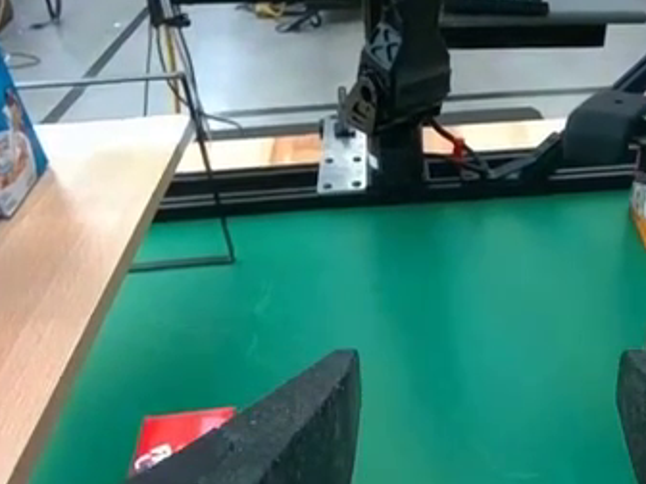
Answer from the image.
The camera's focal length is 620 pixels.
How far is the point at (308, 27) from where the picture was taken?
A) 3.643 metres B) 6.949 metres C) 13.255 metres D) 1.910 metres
A
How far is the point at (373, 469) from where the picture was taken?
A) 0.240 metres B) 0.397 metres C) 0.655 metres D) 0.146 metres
B
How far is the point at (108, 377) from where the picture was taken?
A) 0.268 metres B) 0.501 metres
B
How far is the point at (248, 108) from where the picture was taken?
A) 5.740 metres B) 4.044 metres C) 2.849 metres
C
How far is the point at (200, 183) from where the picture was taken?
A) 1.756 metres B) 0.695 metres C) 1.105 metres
B
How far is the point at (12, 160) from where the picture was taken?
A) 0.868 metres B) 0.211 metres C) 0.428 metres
C
